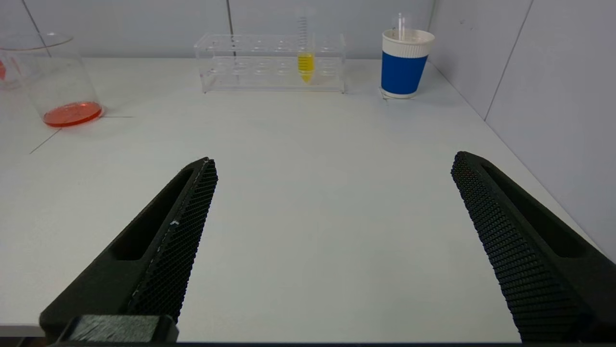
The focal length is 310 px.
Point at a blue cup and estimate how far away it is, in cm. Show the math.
Position in the image: (405, 53)
Edge pixels: (406, 98), (408, 30)
Apparent size = √((408 − 406)² + (98 − 30)²) = 68 px
Actual size ≈ 10.5 cm
Distance from the camera = focal length × actual size ÷ apparent size = 310 × 10.5 ÷ 68 = 47.9 cm
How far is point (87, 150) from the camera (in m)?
0.384
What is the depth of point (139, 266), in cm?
7.3
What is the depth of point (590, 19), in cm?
28.4
